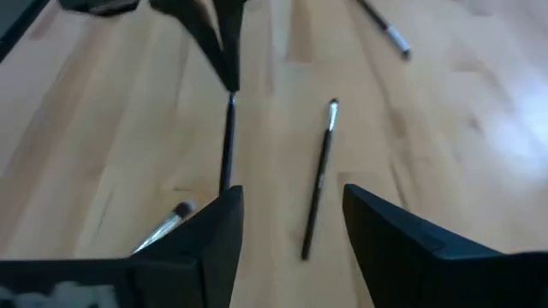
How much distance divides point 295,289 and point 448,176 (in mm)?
143

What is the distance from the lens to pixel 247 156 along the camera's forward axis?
8.70 inches

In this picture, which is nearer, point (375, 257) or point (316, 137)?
point (375, 257)

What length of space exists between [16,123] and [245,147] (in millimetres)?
201

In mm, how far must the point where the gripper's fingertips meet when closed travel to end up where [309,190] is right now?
98

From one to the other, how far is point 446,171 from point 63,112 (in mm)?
326

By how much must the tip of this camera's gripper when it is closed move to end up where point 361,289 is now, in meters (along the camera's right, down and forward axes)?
(0.044, 0.066, 0.060)

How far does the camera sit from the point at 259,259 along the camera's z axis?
0.586 ft

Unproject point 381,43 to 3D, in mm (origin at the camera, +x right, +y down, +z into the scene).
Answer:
(118, -117, 300)

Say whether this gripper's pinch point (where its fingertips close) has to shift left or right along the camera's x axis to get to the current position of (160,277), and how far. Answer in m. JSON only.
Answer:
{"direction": "left", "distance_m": 0.027}

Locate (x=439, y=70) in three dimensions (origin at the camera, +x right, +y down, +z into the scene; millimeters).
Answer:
(167, -80, 276)

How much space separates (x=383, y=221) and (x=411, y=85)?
0.229 metres

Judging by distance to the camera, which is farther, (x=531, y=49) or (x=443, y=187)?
(x=531, y=49)

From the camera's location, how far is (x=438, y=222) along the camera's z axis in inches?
7.54

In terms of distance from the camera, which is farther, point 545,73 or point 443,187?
point 545,73

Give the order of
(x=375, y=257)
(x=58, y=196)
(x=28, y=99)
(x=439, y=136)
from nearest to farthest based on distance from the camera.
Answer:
1. (x=375, y=257)
2. (x=58, y=196)
3. (x=439, y=136)
4. (x=28, y=99)

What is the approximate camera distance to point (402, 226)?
71mm

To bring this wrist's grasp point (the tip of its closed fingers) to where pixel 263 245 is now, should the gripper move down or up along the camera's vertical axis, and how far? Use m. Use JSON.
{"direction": "down", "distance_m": 0.043}

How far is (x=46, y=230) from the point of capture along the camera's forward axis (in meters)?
0.188

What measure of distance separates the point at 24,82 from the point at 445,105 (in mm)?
398

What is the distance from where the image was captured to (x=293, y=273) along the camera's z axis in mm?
174

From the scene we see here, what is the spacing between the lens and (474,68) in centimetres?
27.7

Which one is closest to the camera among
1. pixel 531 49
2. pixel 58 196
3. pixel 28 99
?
pixel 58 196

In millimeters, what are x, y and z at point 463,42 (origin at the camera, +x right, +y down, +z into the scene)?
(208, -118, 300)

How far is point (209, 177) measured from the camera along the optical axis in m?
0.211

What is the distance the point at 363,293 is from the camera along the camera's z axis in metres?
0.168

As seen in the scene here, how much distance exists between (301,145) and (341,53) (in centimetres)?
12.5
